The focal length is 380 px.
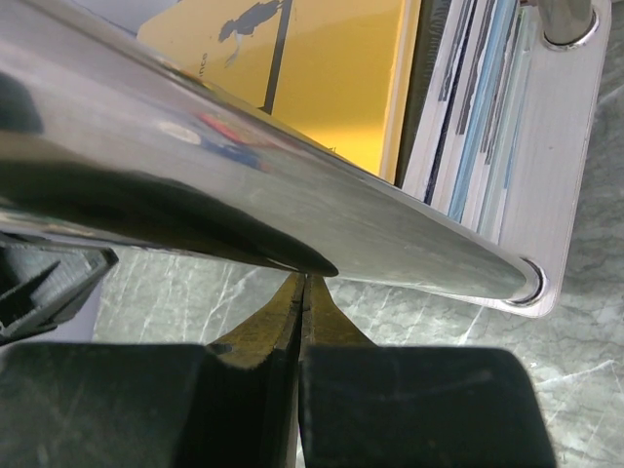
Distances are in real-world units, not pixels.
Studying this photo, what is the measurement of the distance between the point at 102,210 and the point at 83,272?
0.827 feet

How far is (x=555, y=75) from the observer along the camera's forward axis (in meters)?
0.236

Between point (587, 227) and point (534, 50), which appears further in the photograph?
point (587, 227)

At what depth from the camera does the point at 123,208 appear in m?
0.050

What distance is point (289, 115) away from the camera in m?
0.154

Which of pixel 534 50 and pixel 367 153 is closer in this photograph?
pixel 367 153

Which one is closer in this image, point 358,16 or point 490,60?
point 358,16

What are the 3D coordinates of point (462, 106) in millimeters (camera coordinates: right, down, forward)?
(60, -52, 160)

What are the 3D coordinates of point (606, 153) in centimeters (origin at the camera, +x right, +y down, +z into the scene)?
(20.1, -5.5, 26.5)

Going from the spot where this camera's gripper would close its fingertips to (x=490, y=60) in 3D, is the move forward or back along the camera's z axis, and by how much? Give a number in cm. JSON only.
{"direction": "forward", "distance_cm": 2.0}

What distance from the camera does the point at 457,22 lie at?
14.7cm

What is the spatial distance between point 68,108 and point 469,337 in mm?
313

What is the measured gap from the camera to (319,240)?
0.237 ft

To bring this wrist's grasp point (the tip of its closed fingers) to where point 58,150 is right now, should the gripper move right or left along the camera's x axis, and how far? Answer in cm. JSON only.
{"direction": "left", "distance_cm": 2.4}

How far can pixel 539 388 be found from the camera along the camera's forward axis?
0.872 ft

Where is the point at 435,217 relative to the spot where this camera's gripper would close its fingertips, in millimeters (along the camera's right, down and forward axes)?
(36, -22, -48)

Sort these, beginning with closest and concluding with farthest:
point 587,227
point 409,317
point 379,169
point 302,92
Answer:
1. point 379,169
2. point 302,92
3. point 587,227
4. point 409,317

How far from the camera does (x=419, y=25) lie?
0.455 feet

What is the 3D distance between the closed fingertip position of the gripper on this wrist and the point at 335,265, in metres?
0.067

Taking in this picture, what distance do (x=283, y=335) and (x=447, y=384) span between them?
0.056 metres

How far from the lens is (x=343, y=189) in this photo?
2.74 inches

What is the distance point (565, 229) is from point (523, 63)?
0.099 metres

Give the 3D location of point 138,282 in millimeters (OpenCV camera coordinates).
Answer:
(-300, 84, 634)

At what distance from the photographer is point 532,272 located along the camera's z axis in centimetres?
21.0

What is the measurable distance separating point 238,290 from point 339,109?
0.372 m

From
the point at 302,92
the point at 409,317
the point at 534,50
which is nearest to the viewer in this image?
the point at 302,92
